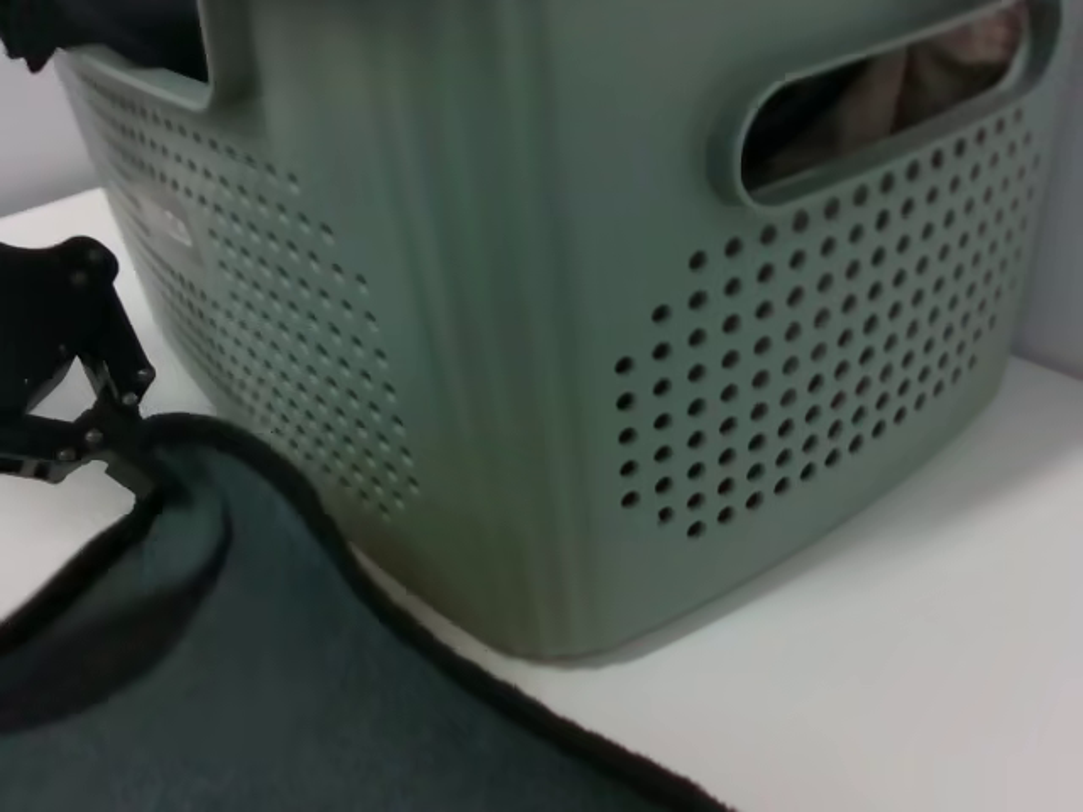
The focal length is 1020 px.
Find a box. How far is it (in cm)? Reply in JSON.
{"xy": [560, 303], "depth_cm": 22.3}
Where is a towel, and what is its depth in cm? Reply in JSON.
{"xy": [219, 675], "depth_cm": 29.5}
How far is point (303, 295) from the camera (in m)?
0.282
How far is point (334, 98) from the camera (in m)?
0.217
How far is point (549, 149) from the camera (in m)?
0.200
